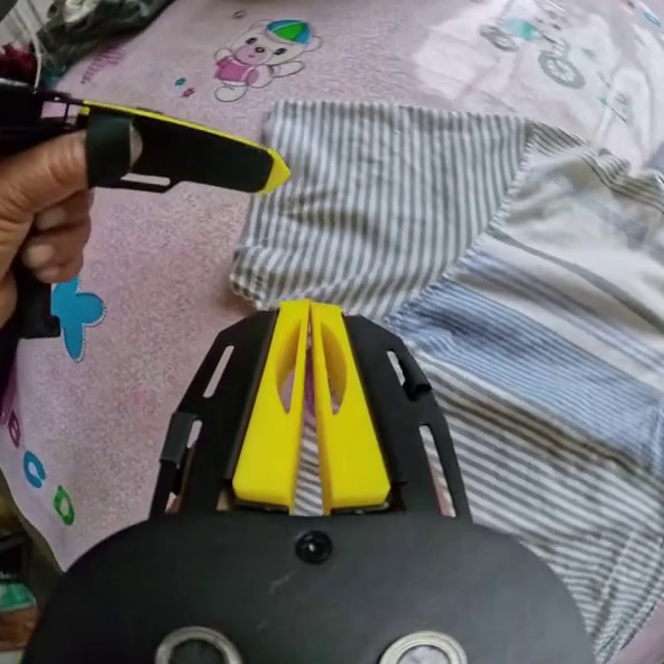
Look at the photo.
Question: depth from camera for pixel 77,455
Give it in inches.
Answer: 9.3

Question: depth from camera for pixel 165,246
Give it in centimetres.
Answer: 23.7

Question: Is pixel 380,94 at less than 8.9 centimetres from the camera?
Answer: no

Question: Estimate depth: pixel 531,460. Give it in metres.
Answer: 0.185

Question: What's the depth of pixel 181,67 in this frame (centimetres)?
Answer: 25.0

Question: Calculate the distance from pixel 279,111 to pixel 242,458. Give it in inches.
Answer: 10.6

